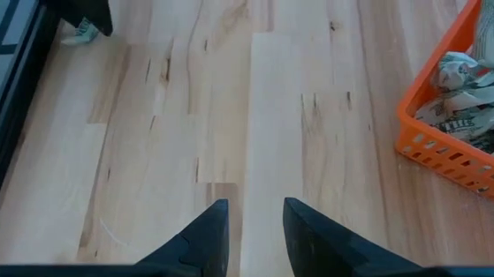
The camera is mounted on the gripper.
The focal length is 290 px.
**Report fingertip-to-orange bin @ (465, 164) range. (in millimeters) Just the number.**
134

